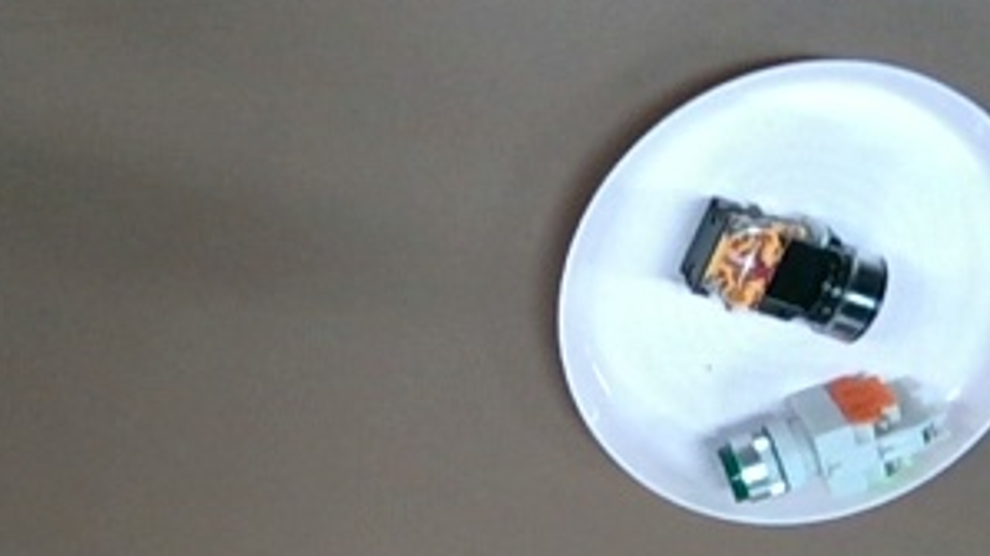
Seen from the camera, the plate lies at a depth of 46.8 centimeters.
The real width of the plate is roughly 18.6 centimeters.
